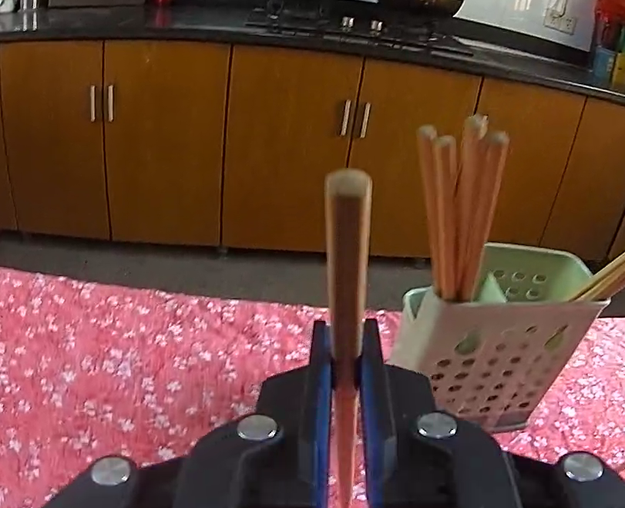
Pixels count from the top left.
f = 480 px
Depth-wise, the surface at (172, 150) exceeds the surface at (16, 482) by 1.13 m.
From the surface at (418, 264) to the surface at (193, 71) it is 1.04 m.
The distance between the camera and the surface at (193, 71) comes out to 1.25 m.
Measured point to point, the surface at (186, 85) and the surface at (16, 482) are 1.22 m apart.
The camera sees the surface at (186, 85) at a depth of 1.27 m.
